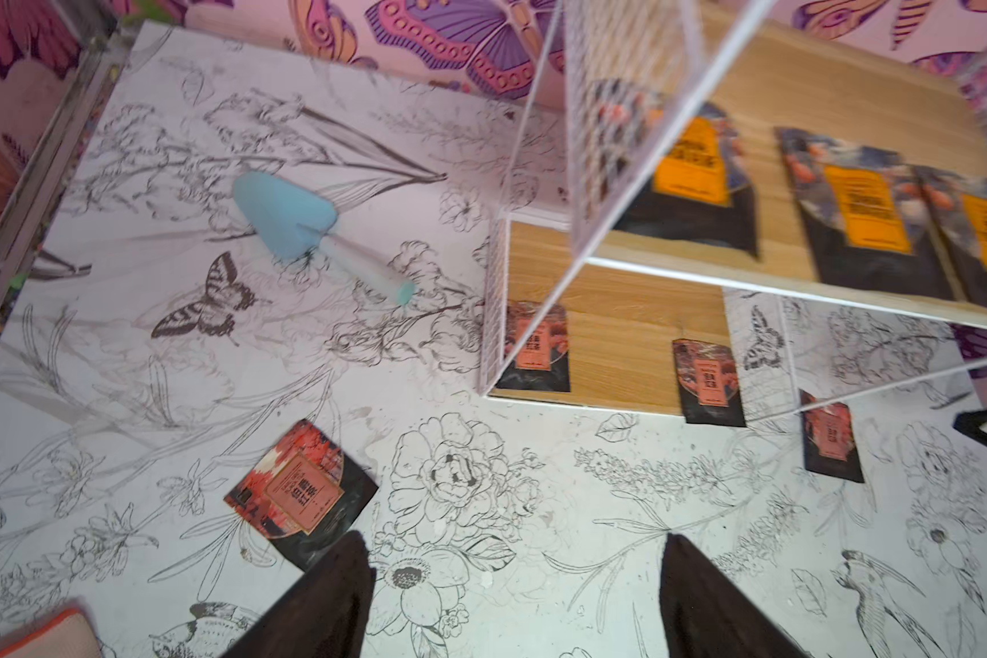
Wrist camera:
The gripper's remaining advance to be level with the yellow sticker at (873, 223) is 135 millimetres.
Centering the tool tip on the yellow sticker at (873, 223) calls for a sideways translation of 180 millimetres to the right.
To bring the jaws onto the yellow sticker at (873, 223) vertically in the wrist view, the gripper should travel 48 millimetres up.
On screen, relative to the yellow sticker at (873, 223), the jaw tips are lower.
